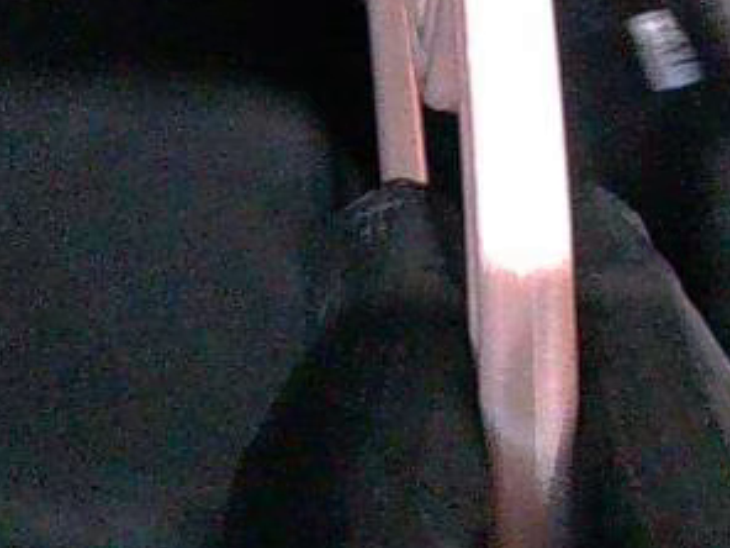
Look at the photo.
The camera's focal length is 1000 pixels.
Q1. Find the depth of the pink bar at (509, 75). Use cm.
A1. 7.2 cm.

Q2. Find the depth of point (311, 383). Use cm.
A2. 6.8 cm.

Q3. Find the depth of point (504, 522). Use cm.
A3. 6.6 cm.

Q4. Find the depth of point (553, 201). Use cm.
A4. 6.9 cm.

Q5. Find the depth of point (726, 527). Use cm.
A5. 5.9 cm.

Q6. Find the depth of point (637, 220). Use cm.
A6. 8.4 cm.

